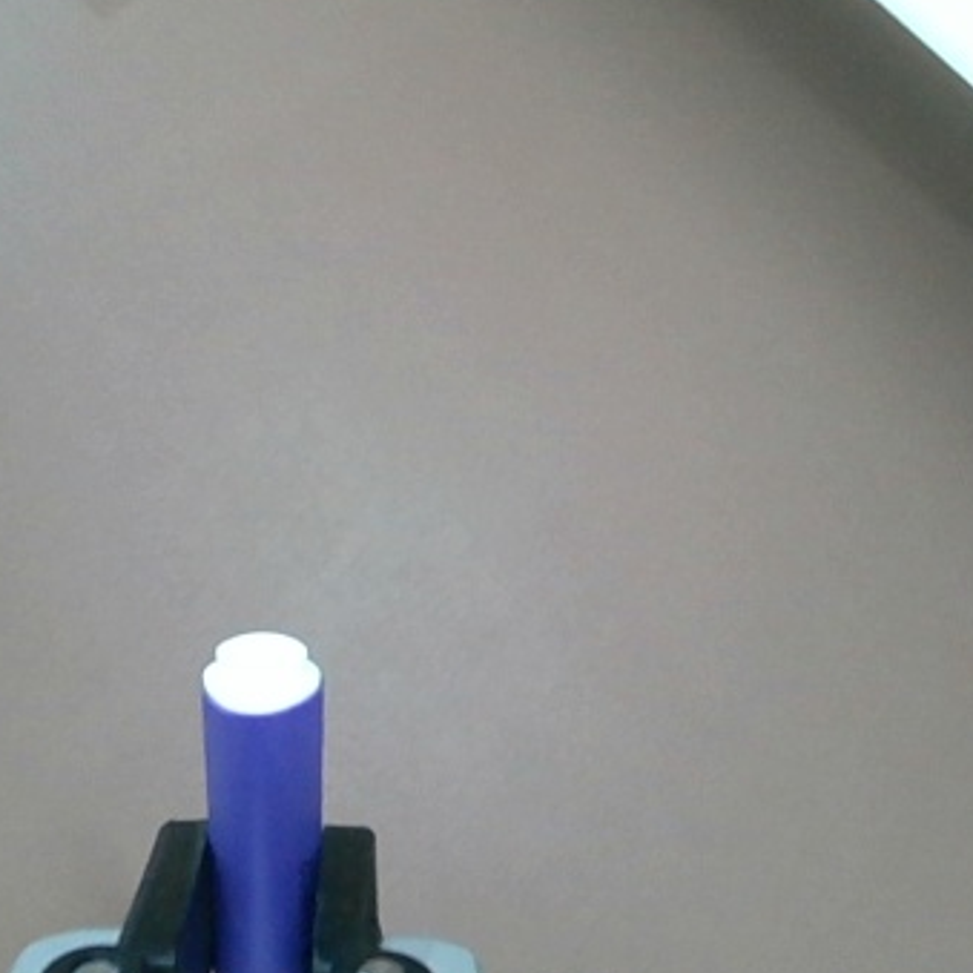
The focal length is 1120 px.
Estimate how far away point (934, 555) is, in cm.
41.8
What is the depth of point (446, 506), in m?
0.416
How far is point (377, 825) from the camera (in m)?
0.378
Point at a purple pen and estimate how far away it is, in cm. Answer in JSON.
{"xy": [262, 684], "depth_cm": 13.7}
